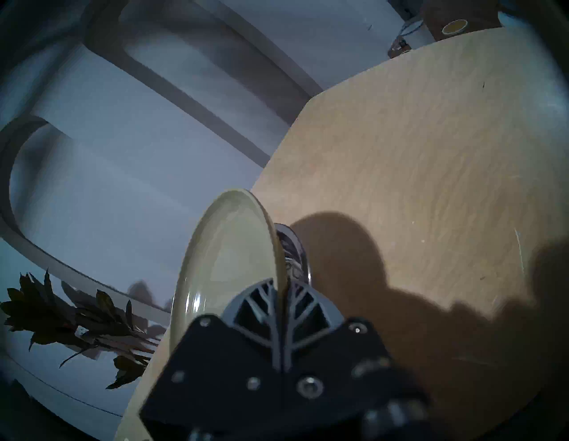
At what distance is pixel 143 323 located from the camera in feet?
4.348

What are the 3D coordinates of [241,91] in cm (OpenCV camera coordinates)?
(-29.5, -95.7, 153.0)

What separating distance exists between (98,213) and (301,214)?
5.195 feet

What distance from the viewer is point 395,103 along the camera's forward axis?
0.750 feet

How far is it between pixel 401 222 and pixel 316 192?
0.414 ft

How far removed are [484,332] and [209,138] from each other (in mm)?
1471

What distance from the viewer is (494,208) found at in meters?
0.105

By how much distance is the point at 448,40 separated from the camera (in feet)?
0.652

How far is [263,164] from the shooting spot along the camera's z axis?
1693mm

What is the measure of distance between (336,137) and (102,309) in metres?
1.607

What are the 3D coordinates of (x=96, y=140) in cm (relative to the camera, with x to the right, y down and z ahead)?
(-105.4, -45.2, 106.1)

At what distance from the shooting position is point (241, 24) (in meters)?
1.323

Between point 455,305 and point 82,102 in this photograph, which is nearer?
point 455,305

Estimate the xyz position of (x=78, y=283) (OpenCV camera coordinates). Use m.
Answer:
(-1.299, 0.409, 1.163)

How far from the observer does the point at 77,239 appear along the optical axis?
1235mm

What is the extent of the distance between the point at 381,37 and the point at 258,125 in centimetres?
179.2

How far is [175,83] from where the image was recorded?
134.2 centimetres

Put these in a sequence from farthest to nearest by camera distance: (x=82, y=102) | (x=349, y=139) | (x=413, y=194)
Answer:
(x=82, y=102) > (x=349, y=139) > (x=413, y=194)

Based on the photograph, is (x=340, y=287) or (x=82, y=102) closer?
(x=340, y=287)

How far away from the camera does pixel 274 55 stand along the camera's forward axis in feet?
4.867

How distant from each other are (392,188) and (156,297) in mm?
1787

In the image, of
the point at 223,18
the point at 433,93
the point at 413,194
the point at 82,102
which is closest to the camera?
the point at 413,194

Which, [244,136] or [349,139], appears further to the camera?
[244,136]
